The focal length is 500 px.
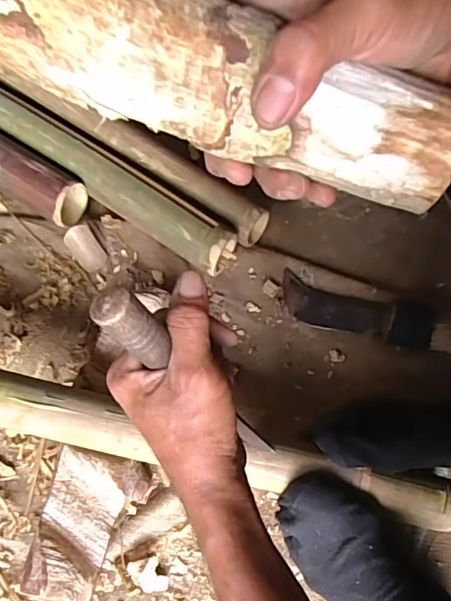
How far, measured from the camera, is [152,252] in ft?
2.052

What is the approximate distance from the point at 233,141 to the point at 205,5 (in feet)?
0.181

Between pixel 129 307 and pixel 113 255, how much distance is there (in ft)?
1.219

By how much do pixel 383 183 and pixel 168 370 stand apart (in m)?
0.151

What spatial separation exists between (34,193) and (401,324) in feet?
1.434

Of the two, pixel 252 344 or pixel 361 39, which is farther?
pixel 252 344

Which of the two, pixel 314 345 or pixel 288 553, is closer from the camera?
pixel 288 553

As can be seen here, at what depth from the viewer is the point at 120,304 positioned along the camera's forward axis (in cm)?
26.4

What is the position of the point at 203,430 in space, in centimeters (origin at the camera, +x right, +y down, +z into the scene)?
(-1.3, 7.8, 28.2)

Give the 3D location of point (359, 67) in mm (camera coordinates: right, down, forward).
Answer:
(60, -101, 262)

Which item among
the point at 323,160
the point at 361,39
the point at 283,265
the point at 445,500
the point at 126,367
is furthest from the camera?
the point at 283,265

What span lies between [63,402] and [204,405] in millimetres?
205

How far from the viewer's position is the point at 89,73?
26.3 cm

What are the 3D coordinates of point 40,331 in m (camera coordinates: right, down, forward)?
(-0.215, 0.041, 0.570)

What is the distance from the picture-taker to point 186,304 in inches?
11.87

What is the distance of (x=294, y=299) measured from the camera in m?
0.612

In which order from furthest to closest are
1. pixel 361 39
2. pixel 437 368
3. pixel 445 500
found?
pixel 437 368
pixel 445 500
pixel 361 39

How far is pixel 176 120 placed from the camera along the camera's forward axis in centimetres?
27.2

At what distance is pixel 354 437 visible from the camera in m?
0.447

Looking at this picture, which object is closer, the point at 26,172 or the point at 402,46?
the point at 402,46

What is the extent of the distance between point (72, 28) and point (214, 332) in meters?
0.172

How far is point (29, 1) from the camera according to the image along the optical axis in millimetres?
248

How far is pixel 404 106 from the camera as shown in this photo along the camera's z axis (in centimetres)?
26.4
